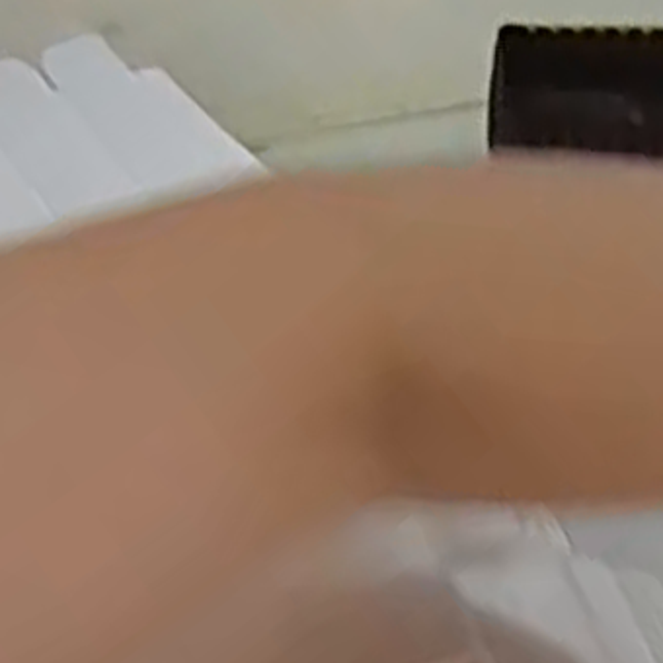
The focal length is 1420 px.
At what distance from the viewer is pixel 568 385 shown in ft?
0.834

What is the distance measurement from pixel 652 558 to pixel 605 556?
13mm

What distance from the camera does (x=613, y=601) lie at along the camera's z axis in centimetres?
35.7

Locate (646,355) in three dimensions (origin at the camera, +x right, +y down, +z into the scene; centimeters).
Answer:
(5.6, 0.4, 25.4)

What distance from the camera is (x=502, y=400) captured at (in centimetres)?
25.3

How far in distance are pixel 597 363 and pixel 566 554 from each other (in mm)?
114

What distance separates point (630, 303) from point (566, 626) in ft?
0.438

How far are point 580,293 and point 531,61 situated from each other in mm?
257

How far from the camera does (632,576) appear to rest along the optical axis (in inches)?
14.17

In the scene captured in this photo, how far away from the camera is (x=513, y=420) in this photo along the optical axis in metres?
0.257

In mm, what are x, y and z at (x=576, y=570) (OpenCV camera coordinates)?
(61, 59, 356)

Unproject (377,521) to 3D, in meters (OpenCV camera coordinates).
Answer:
(0.011, 0.045, 0.341)

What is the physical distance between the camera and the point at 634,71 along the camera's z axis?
0.482 m

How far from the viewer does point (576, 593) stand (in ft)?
1.167

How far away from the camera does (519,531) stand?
35.2 centimetres

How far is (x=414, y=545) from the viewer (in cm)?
34.2
